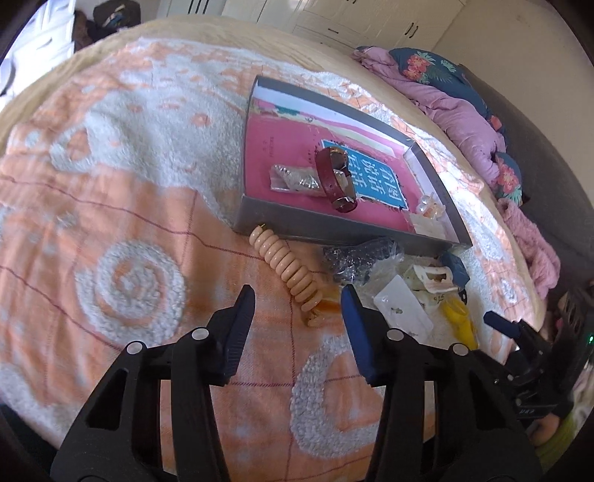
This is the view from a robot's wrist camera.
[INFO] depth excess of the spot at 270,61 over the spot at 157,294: 0.311 m
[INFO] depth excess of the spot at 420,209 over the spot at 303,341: 0.138 m
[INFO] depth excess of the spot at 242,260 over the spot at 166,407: 0.067 m
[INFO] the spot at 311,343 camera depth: 0.136 m
